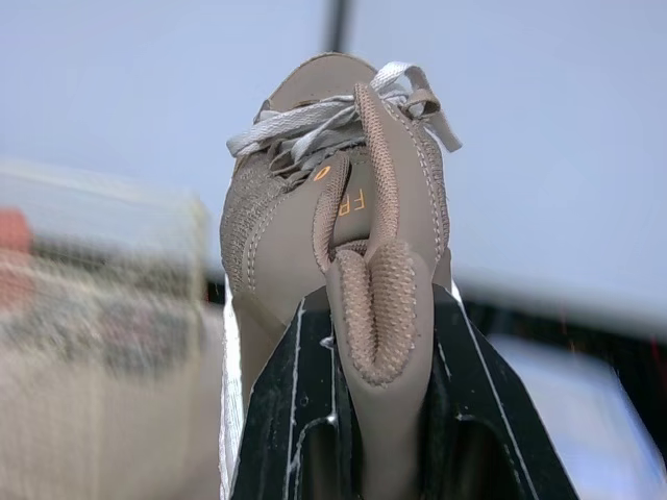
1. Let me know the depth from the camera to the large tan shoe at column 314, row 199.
10.8 centimetres
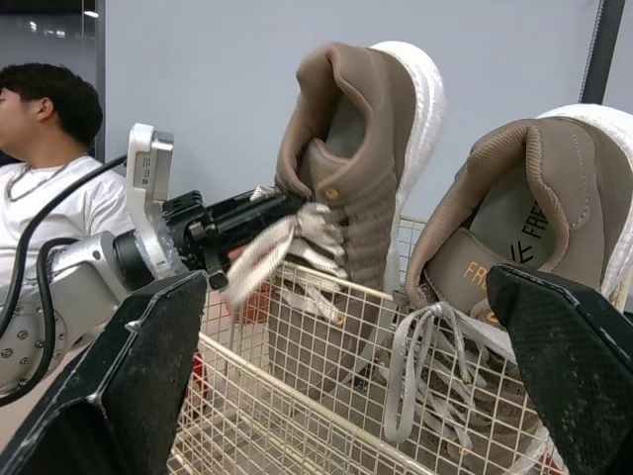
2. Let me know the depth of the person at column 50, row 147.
89.8 centimetres
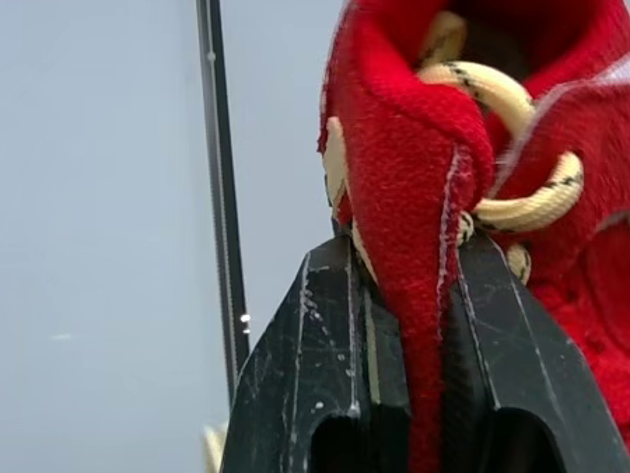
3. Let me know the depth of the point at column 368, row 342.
6.6 centimetres
